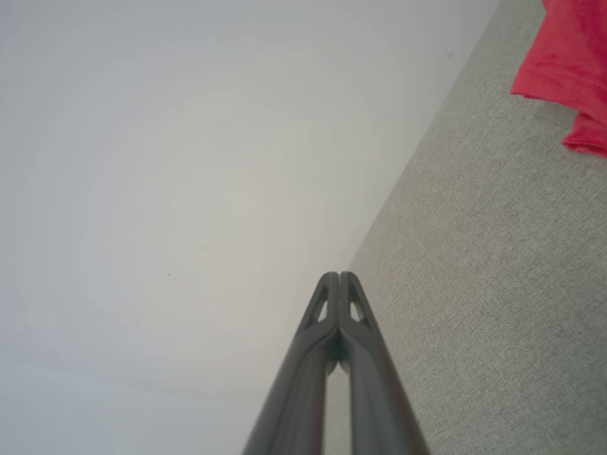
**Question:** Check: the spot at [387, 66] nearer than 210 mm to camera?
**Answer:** no

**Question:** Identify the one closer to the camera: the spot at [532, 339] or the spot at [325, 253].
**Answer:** the spot at [532, 339]

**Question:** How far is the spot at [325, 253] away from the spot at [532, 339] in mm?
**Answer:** 580 mm

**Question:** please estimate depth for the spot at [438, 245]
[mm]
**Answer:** 255 mm

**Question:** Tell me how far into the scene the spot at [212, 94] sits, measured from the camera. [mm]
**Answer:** 552 mm

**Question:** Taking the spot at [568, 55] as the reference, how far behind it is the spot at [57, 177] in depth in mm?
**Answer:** 483 mm

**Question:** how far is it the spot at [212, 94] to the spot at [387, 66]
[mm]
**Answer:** 304 mm

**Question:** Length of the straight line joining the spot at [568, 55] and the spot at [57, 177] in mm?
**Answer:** 769 mm

